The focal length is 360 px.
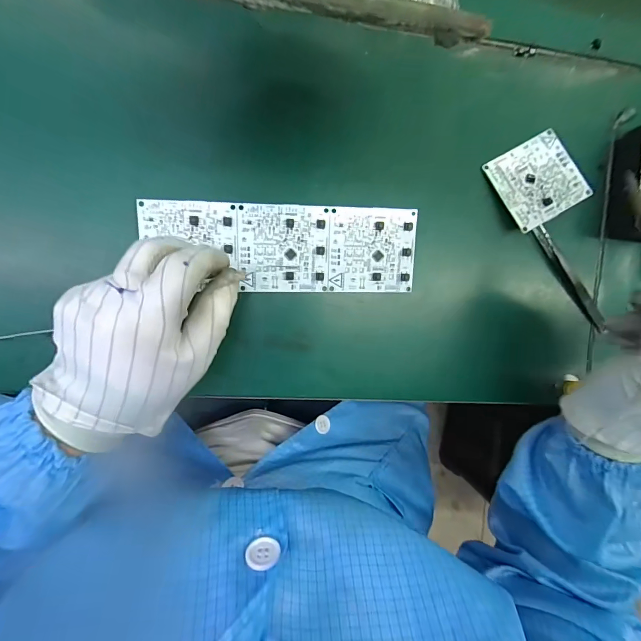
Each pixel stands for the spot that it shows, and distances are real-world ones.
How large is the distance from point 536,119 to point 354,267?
20.4 centimetres

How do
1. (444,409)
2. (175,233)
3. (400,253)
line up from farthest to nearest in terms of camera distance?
(444,409) → (400,253) → (175,233)

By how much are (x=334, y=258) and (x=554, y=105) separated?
0.767ft

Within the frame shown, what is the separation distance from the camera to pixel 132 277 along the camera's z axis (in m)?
0.198

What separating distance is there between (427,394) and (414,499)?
0.120 m

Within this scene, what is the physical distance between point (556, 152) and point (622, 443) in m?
0.234

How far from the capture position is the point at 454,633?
0.663 ft

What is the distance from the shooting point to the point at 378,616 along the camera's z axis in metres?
0.213

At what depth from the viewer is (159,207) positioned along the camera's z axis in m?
0.262

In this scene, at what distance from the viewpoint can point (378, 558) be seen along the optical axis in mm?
237

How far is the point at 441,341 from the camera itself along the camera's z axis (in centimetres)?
43.3

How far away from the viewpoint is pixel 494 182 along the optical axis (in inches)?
11.87

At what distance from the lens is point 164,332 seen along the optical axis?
195 millimetres

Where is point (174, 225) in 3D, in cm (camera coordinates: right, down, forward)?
(-10.8, -7.0, 26.5)

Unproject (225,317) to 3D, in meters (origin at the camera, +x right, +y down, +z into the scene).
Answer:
(-0.060, -0.002, 0.227)

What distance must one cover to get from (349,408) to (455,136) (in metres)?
0.295

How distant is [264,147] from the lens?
1.014 ft

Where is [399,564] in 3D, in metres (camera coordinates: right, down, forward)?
(0.052, 0.160, 0.234)

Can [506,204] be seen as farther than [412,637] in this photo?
Yes

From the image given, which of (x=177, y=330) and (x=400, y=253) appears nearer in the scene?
(x=177, y=330)

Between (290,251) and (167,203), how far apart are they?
0.096 meters

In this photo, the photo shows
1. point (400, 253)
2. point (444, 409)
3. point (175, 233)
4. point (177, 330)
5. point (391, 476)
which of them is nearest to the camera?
point (177, 330)
